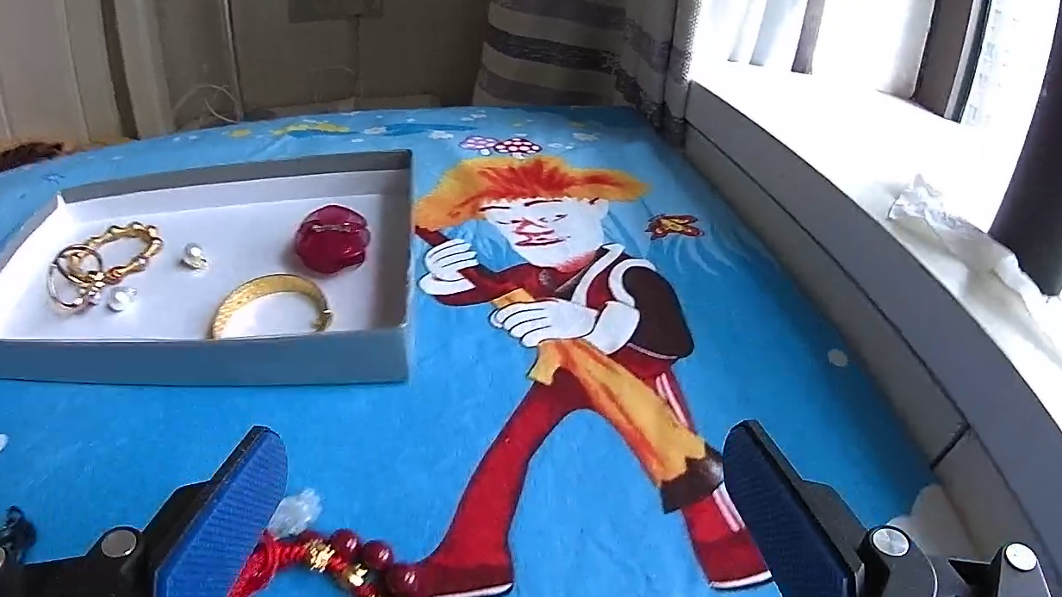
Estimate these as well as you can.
The width of the red stone at pixel (x=332, y=238) is 41 millimeters.
Of the red stone at pixel (x=332, y=238) and the grey shallow box, the more distant from the viewpoint is the grey shallow box.
